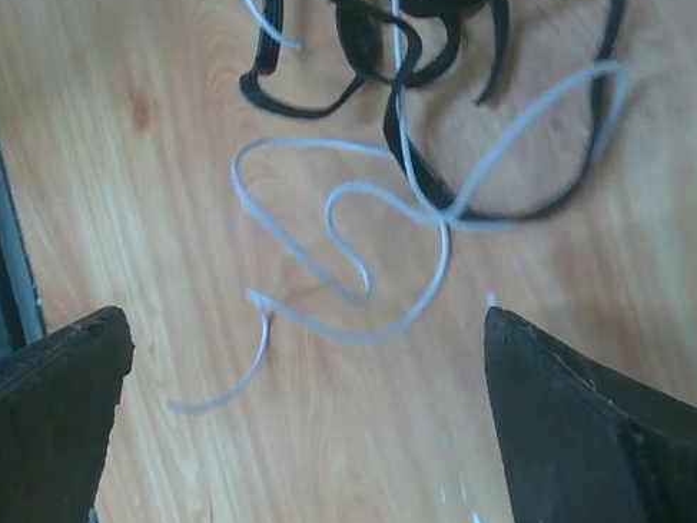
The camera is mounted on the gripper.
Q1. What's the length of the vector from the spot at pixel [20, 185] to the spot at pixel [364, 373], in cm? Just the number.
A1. 21.7

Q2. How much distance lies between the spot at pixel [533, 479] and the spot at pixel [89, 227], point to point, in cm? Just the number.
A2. 23.2

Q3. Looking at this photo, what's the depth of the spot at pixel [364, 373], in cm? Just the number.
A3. 20.2

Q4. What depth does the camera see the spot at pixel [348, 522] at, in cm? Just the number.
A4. 21.5

